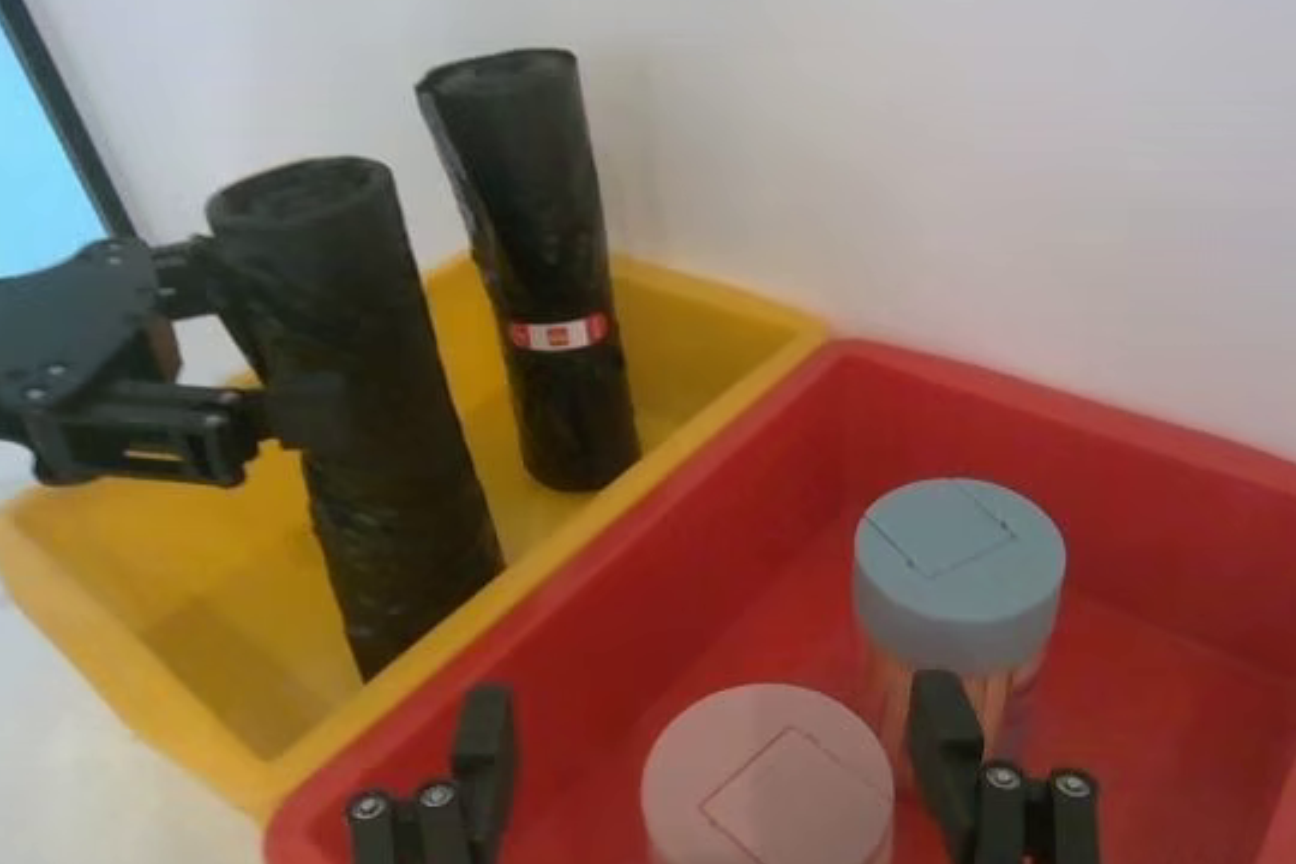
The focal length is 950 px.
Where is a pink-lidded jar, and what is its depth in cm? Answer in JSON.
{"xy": [771, 795], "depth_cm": 17.8}
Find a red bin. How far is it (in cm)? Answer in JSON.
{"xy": [1246, 644], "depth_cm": 27.2}
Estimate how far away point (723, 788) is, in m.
0.181
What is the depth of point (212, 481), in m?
0.220
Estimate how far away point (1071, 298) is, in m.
0.279
